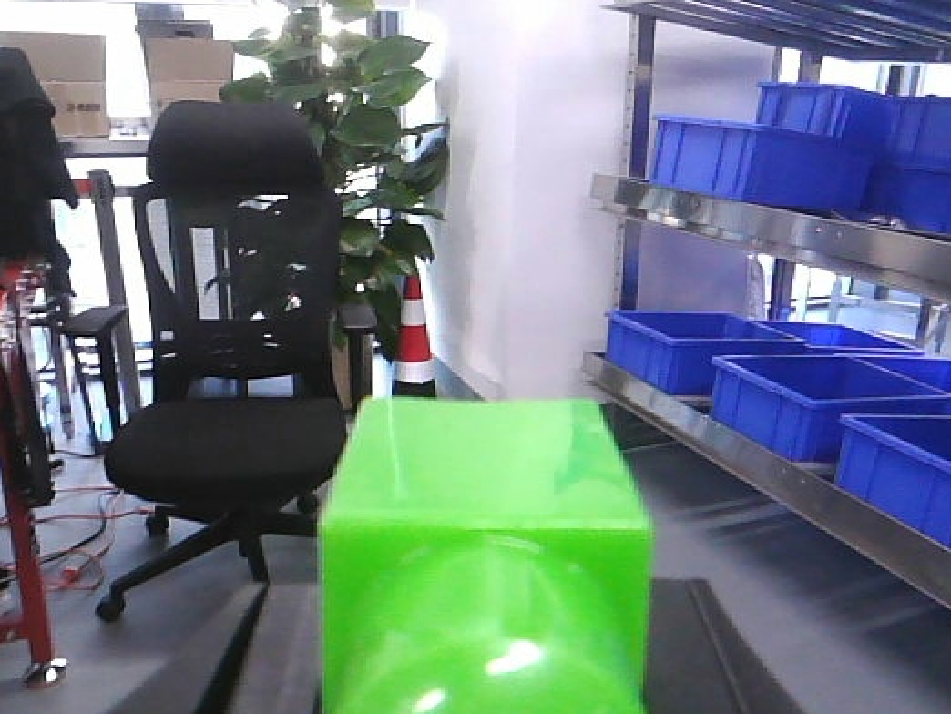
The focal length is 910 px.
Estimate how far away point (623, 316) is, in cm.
249.8
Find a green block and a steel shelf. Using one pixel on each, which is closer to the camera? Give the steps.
Green block: pixel (481, 536), depth ≈ 8.5 cm
Steel shelf: pixel (809, 234), depth ≈ 179.2 cm
Comparison: 8.5 < 179.2
Closer: green block
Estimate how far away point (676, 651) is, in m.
0.095
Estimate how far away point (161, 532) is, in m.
2.315
